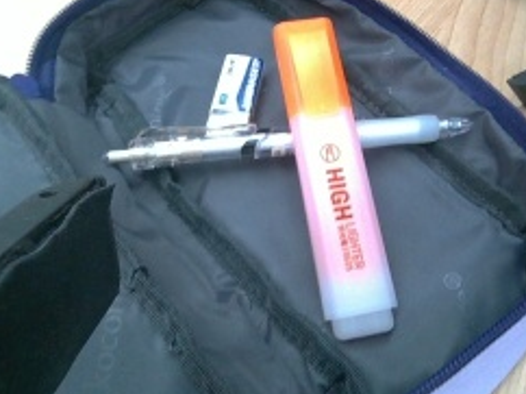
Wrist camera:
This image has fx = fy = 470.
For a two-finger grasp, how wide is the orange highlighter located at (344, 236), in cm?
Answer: About 2.5 cm
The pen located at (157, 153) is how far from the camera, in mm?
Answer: About 183 mm
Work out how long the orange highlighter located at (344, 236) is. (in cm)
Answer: About 12.2 cm
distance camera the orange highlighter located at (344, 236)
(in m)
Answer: About 0.167 m
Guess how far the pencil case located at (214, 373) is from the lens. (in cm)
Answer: About 14.0 cm
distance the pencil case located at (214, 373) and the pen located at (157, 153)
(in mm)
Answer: About 88 mm
